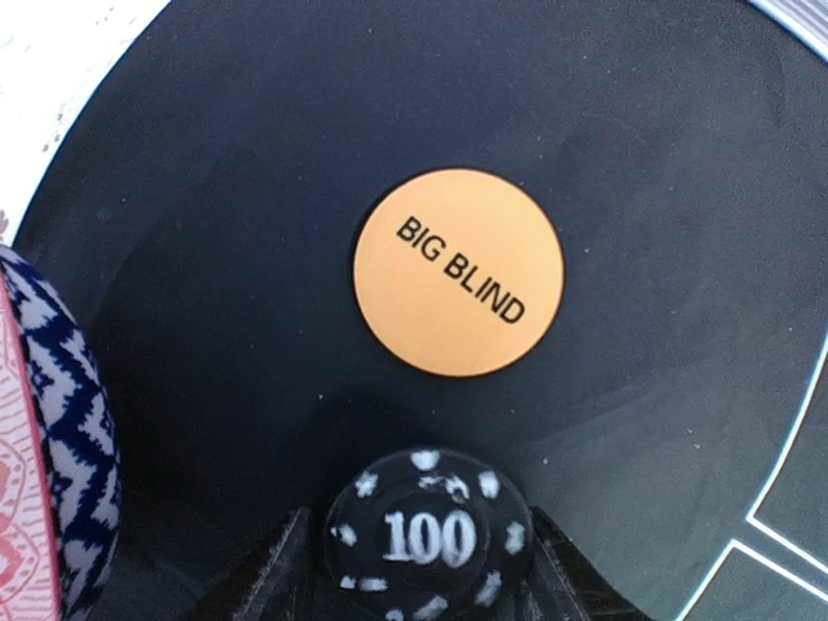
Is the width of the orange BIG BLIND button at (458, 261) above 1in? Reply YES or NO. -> YES
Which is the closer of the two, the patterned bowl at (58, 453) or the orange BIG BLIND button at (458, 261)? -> the patterned bowl
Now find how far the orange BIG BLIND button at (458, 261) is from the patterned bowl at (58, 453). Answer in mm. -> 89mm
